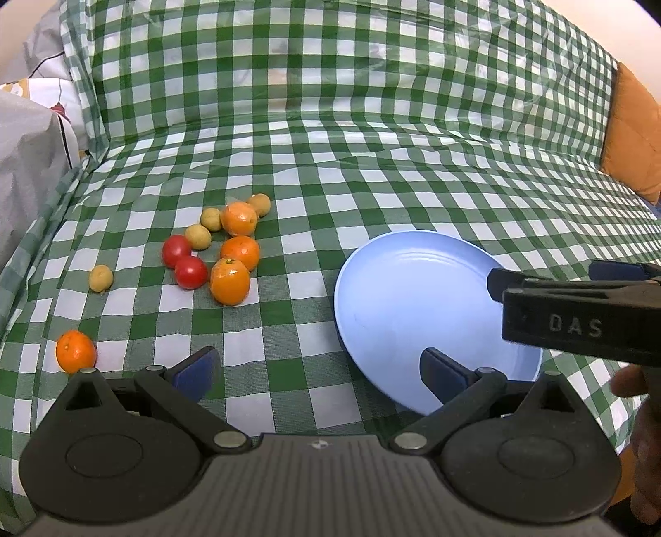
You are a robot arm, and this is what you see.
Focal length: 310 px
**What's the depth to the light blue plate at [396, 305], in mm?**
273 mm.

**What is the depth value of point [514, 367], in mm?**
231 mm.

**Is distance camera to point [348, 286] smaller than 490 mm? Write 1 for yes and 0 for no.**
1

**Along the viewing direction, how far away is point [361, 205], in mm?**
364 mm.

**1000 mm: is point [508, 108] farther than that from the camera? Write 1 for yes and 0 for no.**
0

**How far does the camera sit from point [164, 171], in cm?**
38.4 cm.

